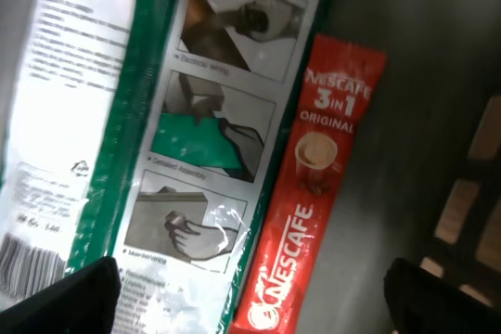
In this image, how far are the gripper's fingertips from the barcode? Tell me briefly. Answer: That's about 12.8 cm.
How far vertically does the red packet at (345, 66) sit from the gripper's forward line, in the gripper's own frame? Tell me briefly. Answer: Moving 5.3 cm up aligns it.
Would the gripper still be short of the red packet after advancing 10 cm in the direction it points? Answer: No.
